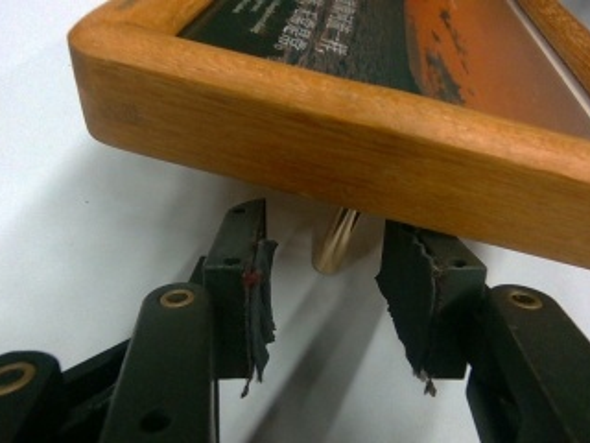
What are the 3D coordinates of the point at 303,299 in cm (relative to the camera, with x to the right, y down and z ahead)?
(0.2, 2.2, 11.4)

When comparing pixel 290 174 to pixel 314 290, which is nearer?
pixel 290 174

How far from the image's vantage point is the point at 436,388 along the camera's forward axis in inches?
4.10

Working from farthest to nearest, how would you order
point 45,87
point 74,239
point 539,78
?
point 45,87 → point 74,239 → point 539,78

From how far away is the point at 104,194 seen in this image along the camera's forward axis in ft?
0.40

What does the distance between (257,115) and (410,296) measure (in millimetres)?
47

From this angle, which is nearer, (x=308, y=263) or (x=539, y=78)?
(x=539, y=78)

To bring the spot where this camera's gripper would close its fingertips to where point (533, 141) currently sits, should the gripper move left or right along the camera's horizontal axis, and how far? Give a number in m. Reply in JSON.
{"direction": "right", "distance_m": 0.027}

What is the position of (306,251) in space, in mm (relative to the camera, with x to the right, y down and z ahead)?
(4, 9, 122)

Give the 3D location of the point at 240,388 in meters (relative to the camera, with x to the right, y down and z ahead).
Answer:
(-0.014, 0.042, 0.100)

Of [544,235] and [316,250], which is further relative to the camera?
[316,250]

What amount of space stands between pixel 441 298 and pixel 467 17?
0.09 metres

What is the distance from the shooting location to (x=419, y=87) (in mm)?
79

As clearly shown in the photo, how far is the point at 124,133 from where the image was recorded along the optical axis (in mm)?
68

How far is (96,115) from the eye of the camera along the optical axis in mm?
66

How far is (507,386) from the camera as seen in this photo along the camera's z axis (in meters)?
0.06

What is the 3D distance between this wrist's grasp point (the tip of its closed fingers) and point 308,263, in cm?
1.4

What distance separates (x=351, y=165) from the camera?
64 mm

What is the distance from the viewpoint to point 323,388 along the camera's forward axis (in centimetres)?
10.3

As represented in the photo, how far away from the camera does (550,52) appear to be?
0.346ft

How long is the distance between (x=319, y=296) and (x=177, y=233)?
0.151ft

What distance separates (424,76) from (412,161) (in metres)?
0.03

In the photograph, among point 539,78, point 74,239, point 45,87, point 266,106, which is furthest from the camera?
point 45,87

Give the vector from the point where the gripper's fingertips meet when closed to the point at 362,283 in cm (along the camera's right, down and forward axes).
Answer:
(1.2, 1.6, 0.7)

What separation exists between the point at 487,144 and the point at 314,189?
27 mm

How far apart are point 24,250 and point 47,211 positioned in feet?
0.04

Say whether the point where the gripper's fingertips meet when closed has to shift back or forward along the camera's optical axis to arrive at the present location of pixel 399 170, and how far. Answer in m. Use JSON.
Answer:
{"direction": "back", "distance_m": 0.048}
